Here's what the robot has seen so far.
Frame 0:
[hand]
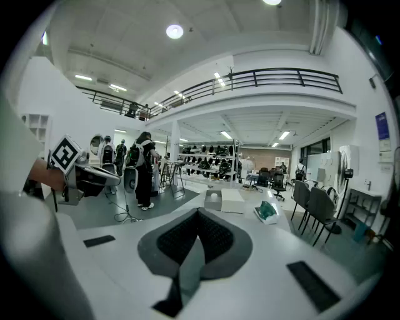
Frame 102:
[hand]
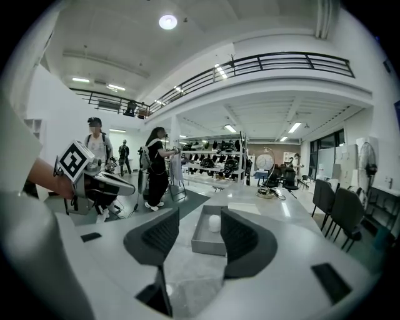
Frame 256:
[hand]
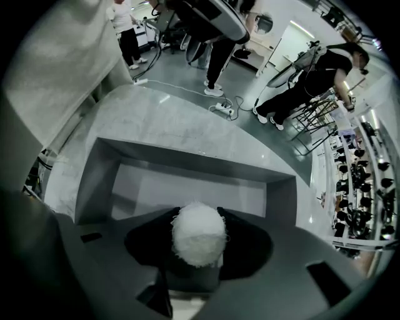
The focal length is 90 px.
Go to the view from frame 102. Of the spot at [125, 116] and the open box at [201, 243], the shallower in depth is the open box at [201, 243].
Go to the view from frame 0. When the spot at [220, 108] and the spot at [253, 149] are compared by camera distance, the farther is the spot at [253, 149].
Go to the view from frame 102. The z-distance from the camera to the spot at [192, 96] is 2.2 m.
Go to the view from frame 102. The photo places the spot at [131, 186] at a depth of 0.2 m.
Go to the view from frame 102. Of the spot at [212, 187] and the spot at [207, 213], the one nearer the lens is the spot at [207, 213].
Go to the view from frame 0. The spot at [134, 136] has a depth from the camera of 4.6 m.
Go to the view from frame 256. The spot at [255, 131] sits 1.1 m from the camera.
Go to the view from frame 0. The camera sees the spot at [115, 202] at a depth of 1.5 m.
